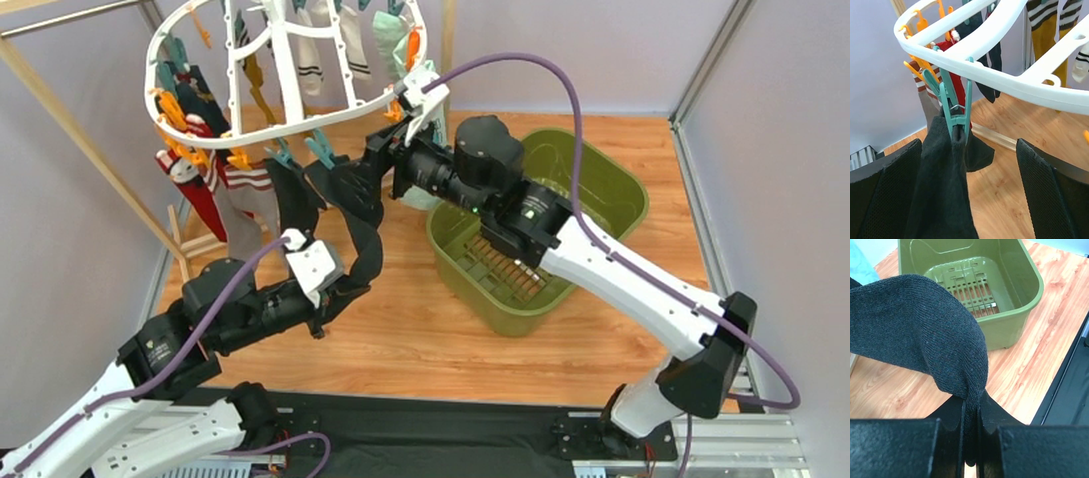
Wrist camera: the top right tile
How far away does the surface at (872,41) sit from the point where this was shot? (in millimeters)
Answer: It's roughly 502 millimeters from the lens.
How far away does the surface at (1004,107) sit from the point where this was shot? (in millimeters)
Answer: It's roughly 704 millimeters from the lens.
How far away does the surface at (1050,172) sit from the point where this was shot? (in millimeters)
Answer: It's roughly 90 millimeters from the lens.
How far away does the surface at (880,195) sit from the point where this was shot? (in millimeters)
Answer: It's roughly 84 millimeters from the lens.
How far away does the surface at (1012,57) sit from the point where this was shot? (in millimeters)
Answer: It's roughly 799 millimeters from the lens.
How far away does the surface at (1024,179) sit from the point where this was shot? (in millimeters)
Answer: It's roughly 134 millimeters from the lens.
